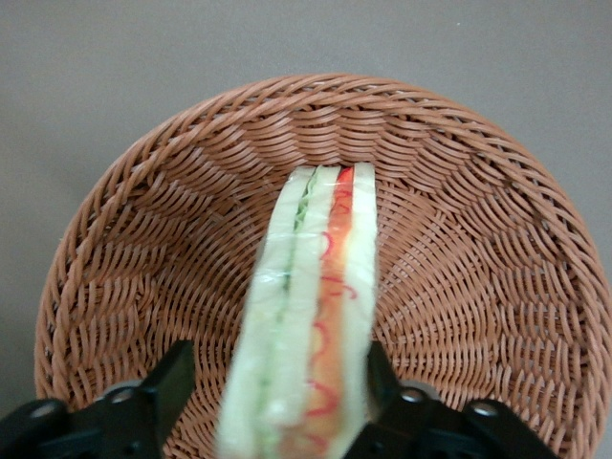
The Euclidean distance from the sandwich at [311, 316] to point [286, 216] measures 2.3 in.
Relative to the camera, the sandwich at [311, 316] sits at a depth of 5.9 in.
Point [210, 404] appears at a camera distance of 9.2 in.
The camera is separated from point [587, 182] by 9.2 in.
From the viewpoint of this photo, point [286, 216] is 7.4 in away.
Between point [357, 269] and point [259, 148], the one closer to the camera is point [357, 269].
